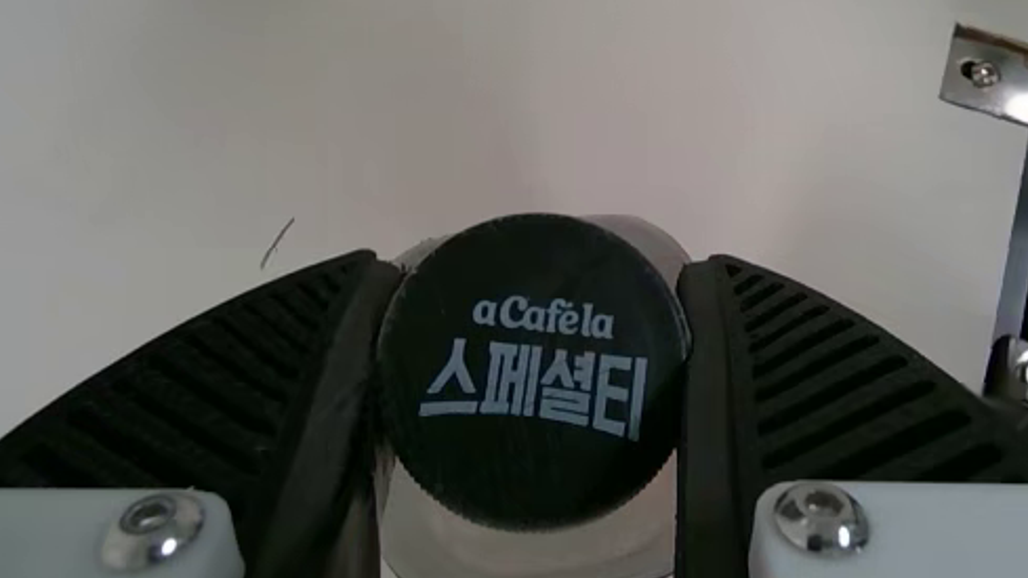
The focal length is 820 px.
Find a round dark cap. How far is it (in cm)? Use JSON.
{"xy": [535, 341], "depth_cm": 10.3}
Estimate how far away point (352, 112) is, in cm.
34.4
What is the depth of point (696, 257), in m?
0.33
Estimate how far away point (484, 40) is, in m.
0.35
